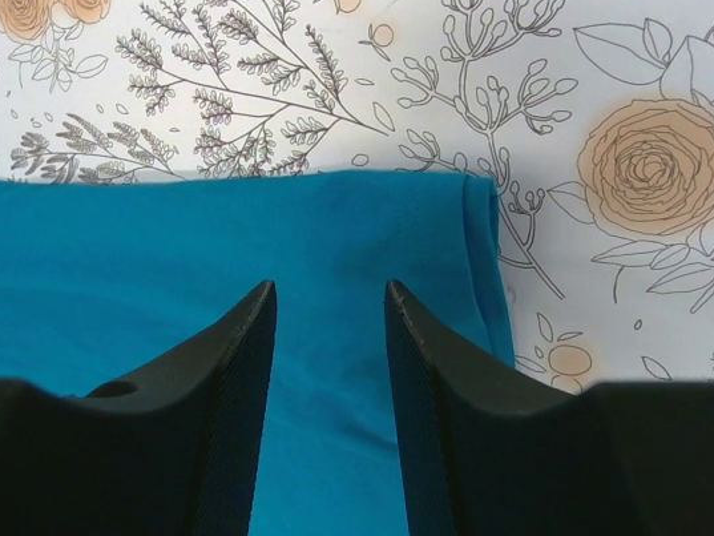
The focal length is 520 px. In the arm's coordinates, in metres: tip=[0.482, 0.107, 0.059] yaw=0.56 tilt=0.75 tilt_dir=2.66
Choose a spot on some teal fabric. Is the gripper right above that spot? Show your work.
Teal fabric: at (57, 287)
Going straight down, the gripper lands at: (378, 255)
Offset right in the picture ≈ -0.170 m
Offset up in the picture ≈ -0.038 m
Picture right, in the arm's axes = (cos(yaw), sin(yaw)) = (cos(0.56), sin(0.56)) = (0.847, 0.531)
Picture up, in the arm's axes = (-sin(yaw), cos(yaw)) = (-0.531, 0.847)
Move = offset right × picture right + offset up × picture up = -0.170 × (0.847, 0.531) + (-0.038) × (-0.531, 0.847) = (-0.124, -0.122) m
Target = tip + move = (0.482, 0.107) + (-0.124, -0.122) = (0.358, -0.015) m
Length of the move = √((-0.124)² + (-0.122)²) = 0.174 m
Lined up (within 0.02 m)? 0.174 ≥ 0.02, so no
